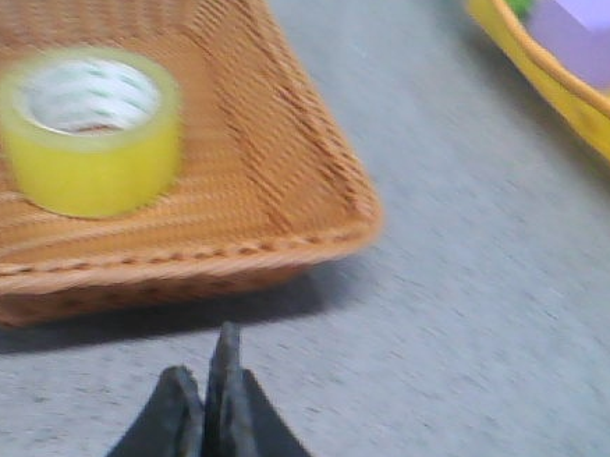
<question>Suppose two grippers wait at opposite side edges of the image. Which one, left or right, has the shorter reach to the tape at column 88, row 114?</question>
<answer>Left.</answer>
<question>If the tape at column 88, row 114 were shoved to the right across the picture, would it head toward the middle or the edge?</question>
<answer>The middle.</answer>
